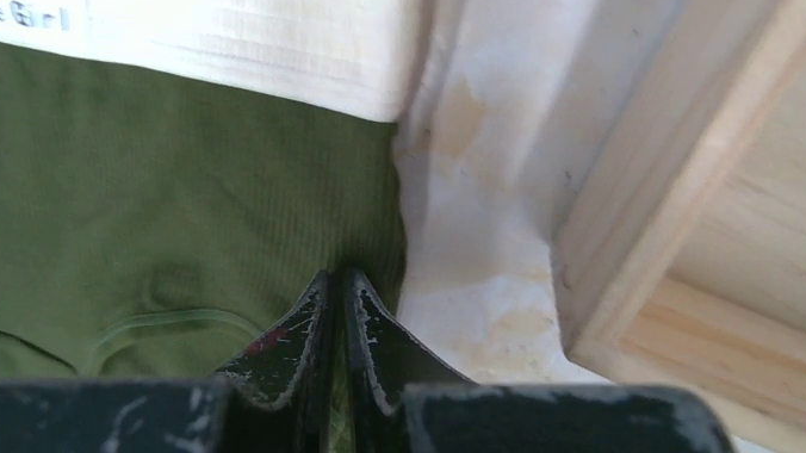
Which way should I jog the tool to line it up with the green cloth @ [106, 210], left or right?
left
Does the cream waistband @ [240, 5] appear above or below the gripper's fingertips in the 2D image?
Above.
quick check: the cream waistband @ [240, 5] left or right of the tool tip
left
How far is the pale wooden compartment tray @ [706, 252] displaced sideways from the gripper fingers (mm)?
right by 88
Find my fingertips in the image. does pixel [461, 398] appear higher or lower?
Lower.
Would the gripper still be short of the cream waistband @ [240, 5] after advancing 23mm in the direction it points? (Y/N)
Y.
